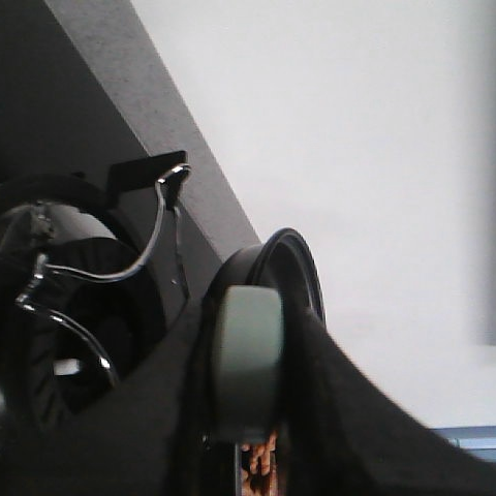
- the grey-green handle at pixel (246,351) tip-to-tip length (millimeters): 33
- width (the grey-green handle at pixel (246,351)) (millimeters): 14
- camera depth of the grey-green handle at pixel (246,351) (millimeters): 103
